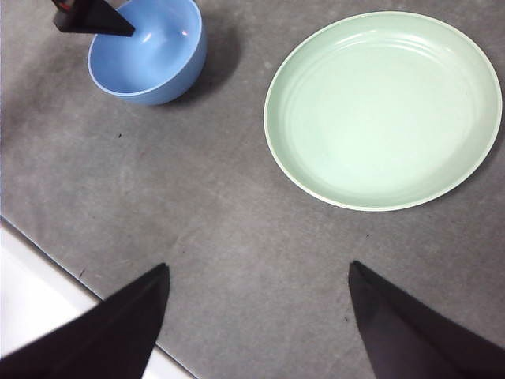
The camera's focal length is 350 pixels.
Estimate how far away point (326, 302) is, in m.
0.299
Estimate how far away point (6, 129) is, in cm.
47.4
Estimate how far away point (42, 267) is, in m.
0.388
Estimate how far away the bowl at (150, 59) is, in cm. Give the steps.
Actual size ≈ 13.0 cm
Edges: (88, 52), (205, 52)
Size in the image = 205 − 88 = 117 px
Distance from the camera = focal length × actual size / size in the image = 350 × 13.0 / 117 = 38.9 cm
